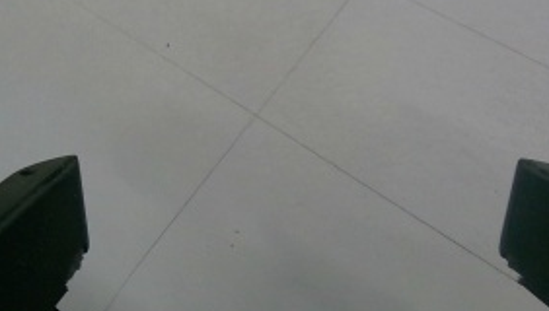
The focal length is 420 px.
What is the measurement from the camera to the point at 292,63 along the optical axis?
0.639 feet

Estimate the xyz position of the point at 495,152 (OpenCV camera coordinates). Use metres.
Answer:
(0.091, -0.001, 0.179)

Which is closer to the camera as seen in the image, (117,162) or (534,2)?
(117,162)

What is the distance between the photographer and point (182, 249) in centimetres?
16.6

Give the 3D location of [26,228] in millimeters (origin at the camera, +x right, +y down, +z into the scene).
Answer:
(-40, 12, 66)

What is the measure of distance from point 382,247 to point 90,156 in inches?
5.00

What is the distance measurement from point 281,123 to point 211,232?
5.5 centimetres

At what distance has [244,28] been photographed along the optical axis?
20.1cm

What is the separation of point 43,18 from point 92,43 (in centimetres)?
3.2

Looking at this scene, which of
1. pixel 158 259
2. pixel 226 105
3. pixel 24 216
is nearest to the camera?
pixel 24 216

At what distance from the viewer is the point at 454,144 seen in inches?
7.10

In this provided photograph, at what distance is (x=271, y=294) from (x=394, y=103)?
0.314ft

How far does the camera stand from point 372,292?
0.160 meters

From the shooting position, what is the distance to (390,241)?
0.547 ft

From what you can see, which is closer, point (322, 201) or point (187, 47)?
point (322, 201)

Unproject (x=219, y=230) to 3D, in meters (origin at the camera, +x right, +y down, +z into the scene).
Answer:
(-0.022, 0.030, 0.169)

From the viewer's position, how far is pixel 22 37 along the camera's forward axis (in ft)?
0.658

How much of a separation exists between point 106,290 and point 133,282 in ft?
0.035

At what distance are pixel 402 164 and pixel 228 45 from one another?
0.311 feet

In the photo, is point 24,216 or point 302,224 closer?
point 24,216

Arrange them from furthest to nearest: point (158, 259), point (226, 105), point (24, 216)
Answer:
point (226, 105) → point (158, 259) → point (24, 216)

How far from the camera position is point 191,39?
0.199 metres

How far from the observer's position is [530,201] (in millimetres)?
90
